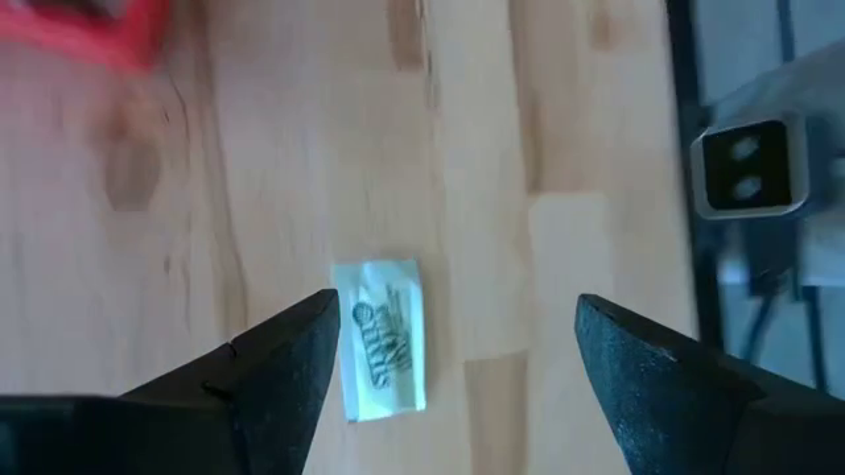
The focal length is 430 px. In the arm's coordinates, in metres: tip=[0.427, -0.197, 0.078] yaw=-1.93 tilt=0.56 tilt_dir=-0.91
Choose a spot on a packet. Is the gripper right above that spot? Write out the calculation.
Packet: pixel (379, 289)
Where the gripper would land: (396, 306)
Gap right in the image ≈ -0.008 m
Gap up in the image ≈ 0.007 m
Image right, in the arm's axes = (cos(yaw), sin(yaw)) = (cos(-1.93), sin(-1.93)) = (-0.352, -0.936)
Image up, in the arm's axes = (-sin(yaw), cos(yaw)) = (0.936, -0.352)
Move = gap right × image right + gap up × image up = -0.008 × (-0.352, -0.936) + 0.007 × (0.936, -0.352) = (0.009, 0.005) m
Goal = tip + move = (0.427, -0.197) + (0.009, 0.005) = (0.436, -0.192) m
Length of the move = √(0.009² + 0.005²) = 0.010 m
Lined up (within 0.02 m)? 0.010 < 0.02, so yes
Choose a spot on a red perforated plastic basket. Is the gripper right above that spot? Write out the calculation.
Red perforated plastic basket: pixel (119, 41)
Where the gripper would land: (396, 306)
Gap right in the image ≈ -0.102 m
Gap up in the image ≈ 0.091 m
Image right, in the arm's axes = (cos(yaw), sin(yaw)) = (cos(-1.93), sin(-1.93)) = (-0.352, -0.936)
Image up, in the arm's axes = (-sin(yaw), cos(yaw)) = (0.936, -0.352)
Move = gap right × image right + gap up × image up = -0.102 × (-0.352, -0.936) + 0.091 × (0.936, -0.352) = (0.121, 0.063) m
Goal = tip + move = (0.427, -0.197) + (0.121, 0.063) = (0.548, -0.134) m
Length of the move = √(0.121² + 0.063²) = 0.136 m
Lined up (within 0.02 m)? 0.136 ≥ 0.02, so no
